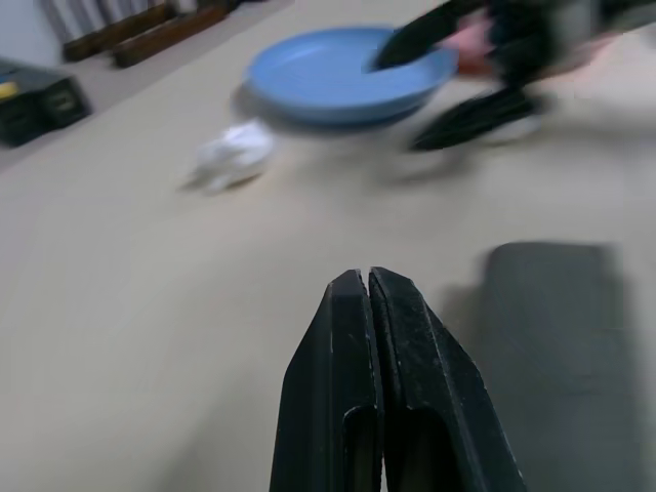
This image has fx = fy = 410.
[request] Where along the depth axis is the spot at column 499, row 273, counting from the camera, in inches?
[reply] 6.9
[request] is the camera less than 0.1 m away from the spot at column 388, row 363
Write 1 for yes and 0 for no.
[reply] 1
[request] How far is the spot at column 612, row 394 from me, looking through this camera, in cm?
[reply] 12.9
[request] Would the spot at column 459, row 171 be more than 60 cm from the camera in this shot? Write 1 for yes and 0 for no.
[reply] 0
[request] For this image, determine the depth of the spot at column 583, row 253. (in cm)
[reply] 17.3
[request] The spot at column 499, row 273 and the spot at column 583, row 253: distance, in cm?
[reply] 3.7
